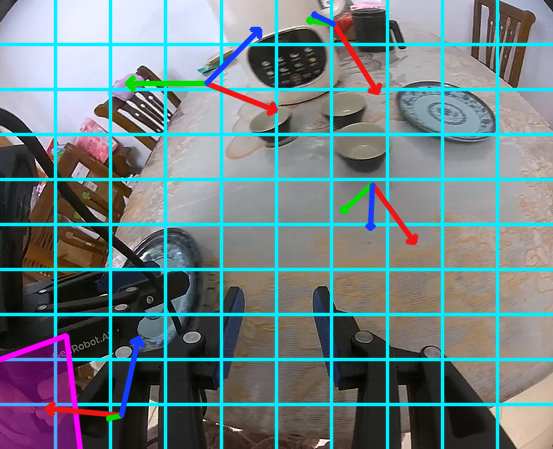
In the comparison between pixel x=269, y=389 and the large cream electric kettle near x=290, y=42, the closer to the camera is pixel x=269, y=389.
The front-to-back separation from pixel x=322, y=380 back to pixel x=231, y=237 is 108 mm.
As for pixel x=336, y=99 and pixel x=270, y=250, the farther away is pixel x=336, y=99.
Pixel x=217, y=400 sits 164 mm from the camera.
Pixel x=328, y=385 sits 144 mm from the camera.
